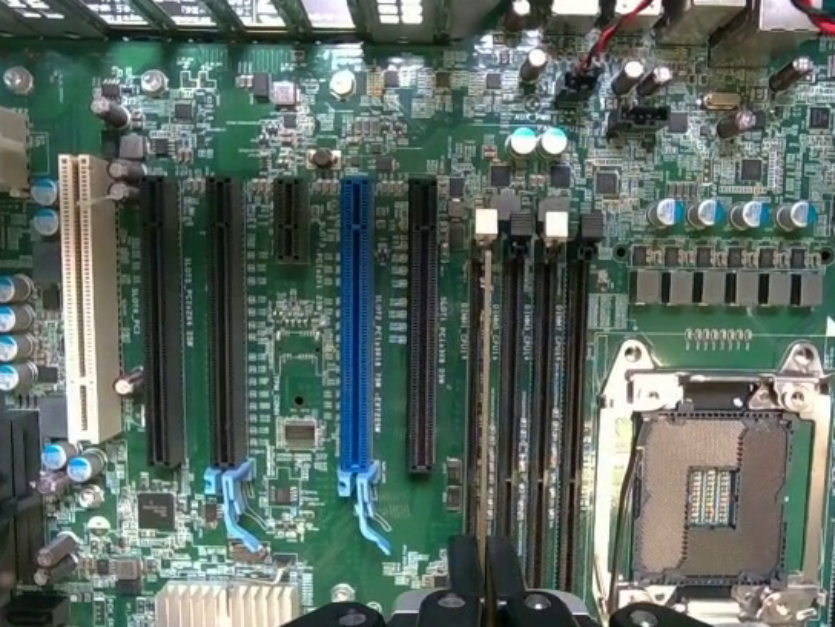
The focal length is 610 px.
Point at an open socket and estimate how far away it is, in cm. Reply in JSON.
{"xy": [709, 495], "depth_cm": 19.9}
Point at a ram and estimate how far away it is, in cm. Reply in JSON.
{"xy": [482, 414], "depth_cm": 19.4}
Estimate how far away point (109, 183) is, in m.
0.18
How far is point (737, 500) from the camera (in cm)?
19.8
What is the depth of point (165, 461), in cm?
18.8
